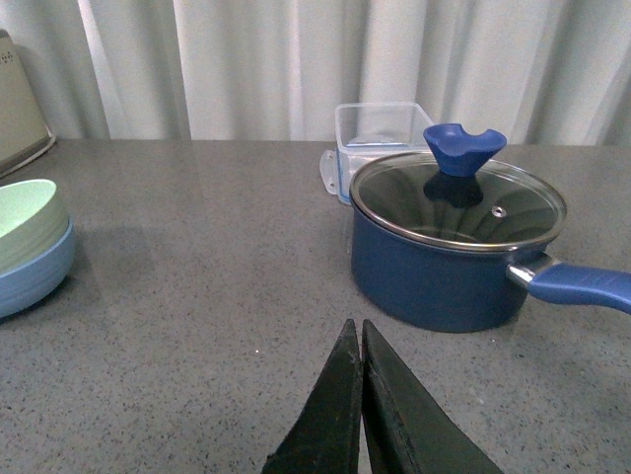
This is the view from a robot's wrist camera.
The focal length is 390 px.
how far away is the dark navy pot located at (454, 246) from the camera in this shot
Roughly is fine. Somewhere near 26 cm.
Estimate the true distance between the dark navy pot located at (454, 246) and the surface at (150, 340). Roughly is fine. Looks like 23 cm.
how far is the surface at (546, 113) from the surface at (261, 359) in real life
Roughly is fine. That's roughly 70 cm.
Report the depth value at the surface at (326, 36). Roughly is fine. It's roughly 60 cm from the lens.
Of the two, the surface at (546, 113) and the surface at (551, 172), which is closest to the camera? The surface at (551, 172) is nearer the lens.
